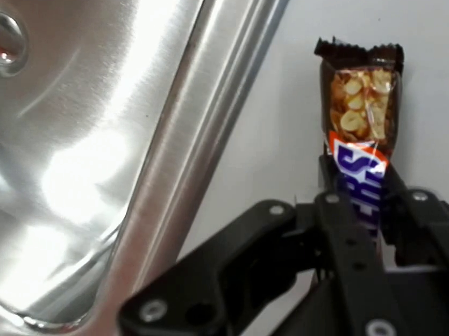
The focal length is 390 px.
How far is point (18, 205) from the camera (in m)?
0.326
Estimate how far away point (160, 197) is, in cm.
20.5
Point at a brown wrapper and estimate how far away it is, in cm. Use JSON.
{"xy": [361, 72], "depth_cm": 14.7}
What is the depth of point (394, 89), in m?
0.149
